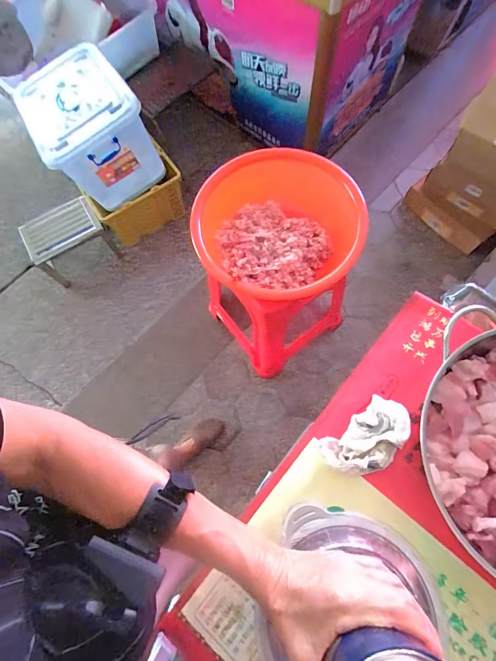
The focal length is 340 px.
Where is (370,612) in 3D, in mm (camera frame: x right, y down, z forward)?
(89, 203, 246)

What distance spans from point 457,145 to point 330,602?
1.303m

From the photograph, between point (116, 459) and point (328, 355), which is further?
point (328, 355)

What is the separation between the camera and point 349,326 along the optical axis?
1282mm

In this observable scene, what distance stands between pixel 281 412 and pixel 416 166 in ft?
3.692

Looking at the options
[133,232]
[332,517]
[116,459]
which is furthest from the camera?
[133,232]

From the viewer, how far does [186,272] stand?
137.4 centimetres

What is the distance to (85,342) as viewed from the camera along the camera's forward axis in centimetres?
129.6

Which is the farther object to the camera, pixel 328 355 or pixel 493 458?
pixel 328 355

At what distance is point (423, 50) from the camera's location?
1.401m

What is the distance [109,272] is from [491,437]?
1.334m

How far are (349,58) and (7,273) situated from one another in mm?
1476

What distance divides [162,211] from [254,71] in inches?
23.03

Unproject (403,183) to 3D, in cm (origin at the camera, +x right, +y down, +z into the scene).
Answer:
(62.6, -59.5, 137.4)

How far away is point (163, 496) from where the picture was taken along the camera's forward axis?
0.295 m

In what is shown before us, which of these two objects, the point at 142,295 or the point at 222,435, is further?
the point at 142,295

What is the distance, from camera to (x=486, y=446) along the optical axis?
0.427m

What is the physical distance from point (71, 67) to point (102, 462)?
128.8 cm

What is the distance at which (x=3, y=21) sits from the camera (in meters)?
1.226

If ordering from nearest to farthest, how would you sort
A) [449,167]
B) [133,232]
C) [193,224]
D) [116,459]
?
1. [116,459]
2. [193,224]
3. [449,167]
4. [133,232]

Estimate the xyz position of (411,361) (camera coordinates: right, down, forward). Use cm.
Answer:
(24.0, 4.5, 49.9)

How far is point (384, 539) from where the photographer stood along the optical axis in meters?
0.344

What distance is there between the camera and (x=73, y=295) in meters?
1.353
